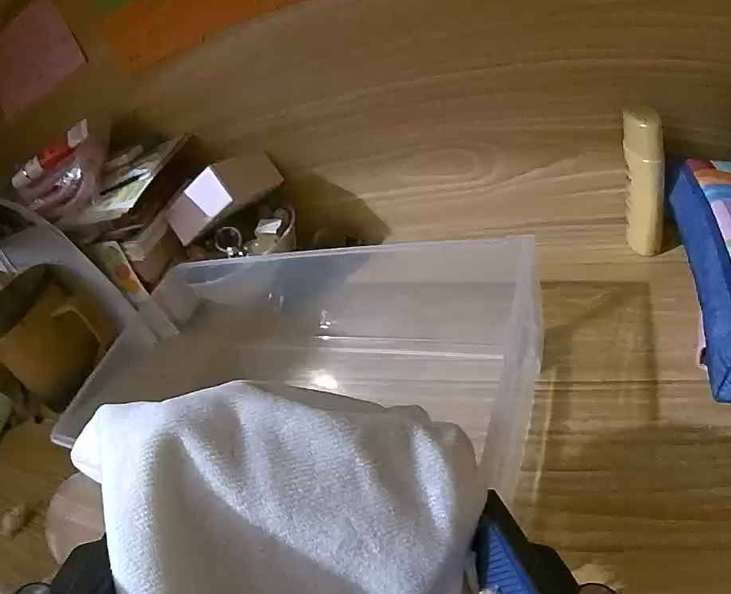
Can you tell me whether the white cloth pouch at (286, 545) or the yellow tube at (645, 187) is closer to the camera?
Answer:
the white cloth pouch
Find the depth of the small box at (215, 187). Answer in mm.
Answer:
about 347 mm
Along the viewing direction, how far away is the surface at (505, 586)? Answer in mm.
Answer:
about 78 mm
Need depth of the surface at (477, 399) from the camera. Answer in mm.
Answer:
about 271 mm
how much farther is the surface at (167, 179) compared to the surface at (326, 42)
Answer in mm.
Answer:
about 62 mm
Need to know if the surface at (601, 136) is further from the camera than the surface at (462, 483).
Answer:
yes
please estimate depth for the surface at (566, 87)
Answer in mm.
Answer:
about 300 mm
How far is the brown cup at (32, 330) from me, looking through this camera? Answer in mm.
Answer:
about 337 mm
